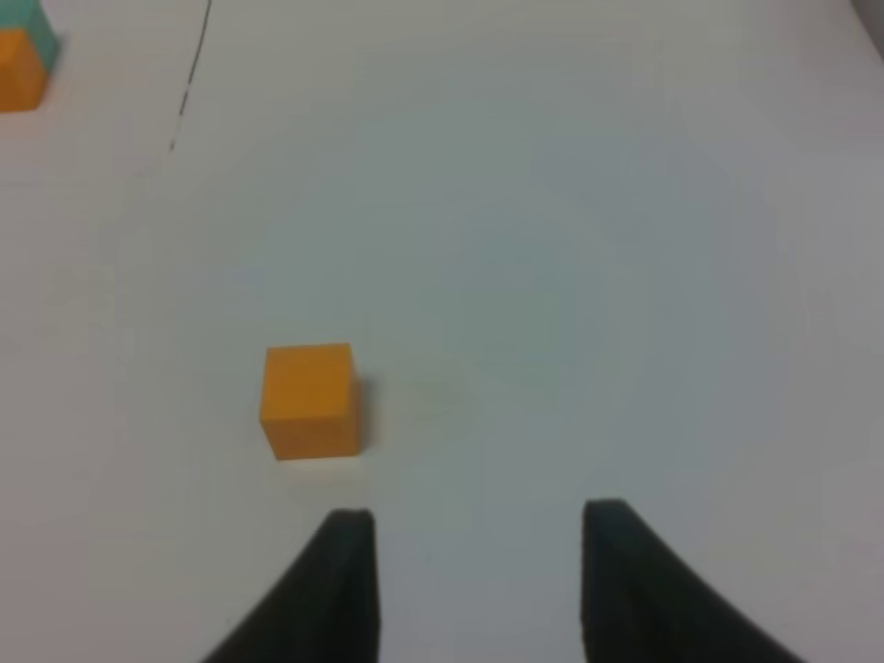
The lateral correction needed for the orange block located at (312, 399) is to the left.
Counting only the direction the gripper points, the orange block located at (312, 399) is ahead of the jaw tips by 23.6 centimeters.
